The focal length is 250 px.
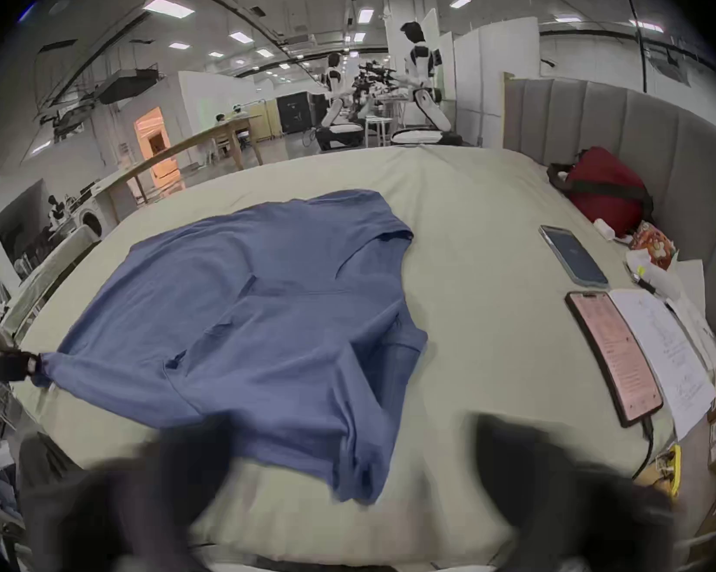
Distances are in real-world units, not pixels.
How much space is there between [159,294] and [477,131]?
3.649 meters

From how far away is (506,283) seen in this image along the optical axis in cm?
24.7

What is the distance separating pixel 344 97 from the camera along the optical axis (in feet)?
9.584

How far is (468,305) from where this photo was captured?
22.8cm

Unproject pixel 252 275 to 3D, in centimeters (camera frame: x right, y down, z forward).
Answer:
(-13.2, -1.4, 29.2)

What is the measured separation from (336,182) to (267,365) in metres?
0.495

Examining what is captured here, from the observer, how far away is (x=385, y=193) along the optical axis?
0.472 meters

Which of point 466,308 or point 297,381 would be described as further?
point 466,308

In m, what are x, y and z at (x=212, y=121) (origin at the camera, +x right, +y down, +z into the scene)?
(-4.231, -4.980, 5.416)

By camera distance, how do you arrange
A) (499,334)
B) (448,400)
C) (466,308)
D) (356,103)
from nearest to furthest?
(448,400) < (499,334) < (466,308) < (356,103)

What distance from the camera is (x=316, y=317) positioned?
0.225m

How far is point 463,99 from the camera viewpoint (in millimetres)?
2663

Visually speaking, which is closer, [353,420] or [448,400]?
[353,420]

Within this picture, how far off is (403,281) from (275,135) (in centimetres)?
828.8

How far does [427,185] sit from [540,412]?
47.3cm

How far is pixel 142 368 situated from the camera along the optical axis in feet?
0.635

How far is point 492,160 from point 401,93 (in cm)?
322.0

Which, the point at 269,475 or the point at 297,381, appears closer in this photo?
the point at 269,475

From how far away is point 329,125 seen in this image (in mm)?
3192

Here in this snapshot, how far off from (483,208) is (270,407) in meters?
0.437

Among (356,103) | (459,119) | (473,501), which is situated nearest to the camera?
(473,501)

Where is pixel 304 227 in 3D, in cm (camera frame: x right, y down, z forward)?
(-8.5, -9.4, 38.1)

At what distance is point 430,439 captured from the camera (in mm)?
141
